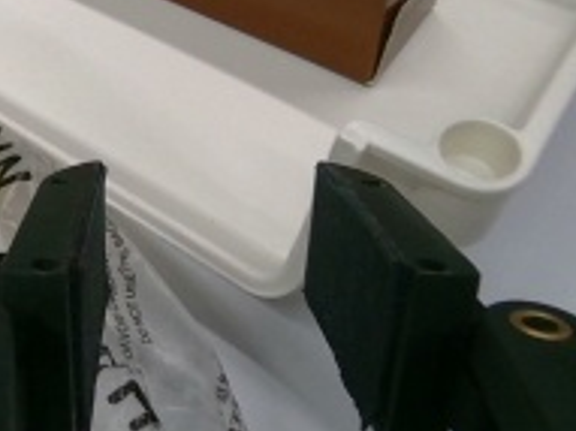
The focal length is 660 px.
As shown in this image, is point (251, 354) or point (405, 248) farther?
point (251, 354)

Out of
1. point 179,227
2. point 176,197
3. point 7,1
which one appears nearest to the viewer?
point 179,227

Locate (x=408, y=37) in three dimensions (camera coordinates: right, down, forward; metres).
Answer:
(0.044, -0.068, 0.262)

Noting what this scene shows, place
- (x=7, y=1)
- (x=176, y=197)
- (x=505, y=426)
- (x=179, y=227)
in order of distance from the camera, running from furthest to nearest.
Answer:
(x=7, y=1) → (x=176, y=197) → (x=179, y=227) → (x=505, y=426)

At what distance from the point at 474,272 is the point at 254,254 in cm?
13.5

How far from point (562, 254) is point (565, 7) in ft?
0.367

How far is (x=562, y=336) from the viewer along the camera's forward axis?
0.078 metres

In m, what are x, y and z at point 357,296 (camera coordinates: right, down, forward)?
(0.009, 0.011, 0.092)

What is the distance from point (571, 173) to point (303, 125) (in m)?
0.088

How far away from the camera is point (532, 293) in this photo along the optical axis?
0.214 meters

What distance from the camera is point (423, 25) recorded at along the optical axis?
0.270m

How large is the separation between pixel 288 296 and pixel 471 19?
0.460 ft

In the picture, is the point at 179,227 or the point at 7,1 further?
the point at 7,1

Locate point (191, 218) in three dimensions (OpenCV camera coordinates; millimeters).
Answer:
(-33, 1, 217)

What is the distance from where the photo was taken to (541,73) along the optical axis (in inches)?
10.11

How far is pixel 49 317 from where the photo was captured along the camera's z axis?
0.073 m

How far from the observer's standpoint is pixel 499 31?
0.270 m

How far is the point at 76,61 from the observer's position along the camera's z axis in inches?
9.96

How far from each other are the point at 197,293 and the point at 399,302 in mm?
131

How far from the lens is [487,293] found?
0.696 feet

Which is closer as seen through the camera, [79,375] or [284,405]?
[79,375]

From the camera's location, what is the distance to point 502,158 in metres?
0.142

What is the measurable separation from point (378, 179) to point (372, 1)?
0.130m
